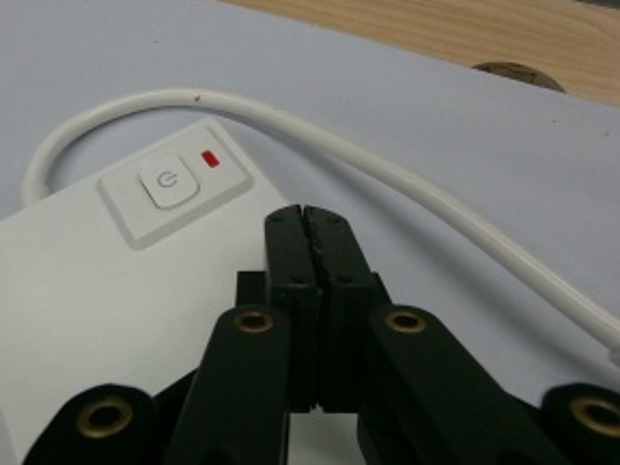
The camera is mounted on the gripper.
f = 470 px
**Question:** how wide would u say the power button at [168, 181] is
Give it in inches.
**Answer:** 0.5

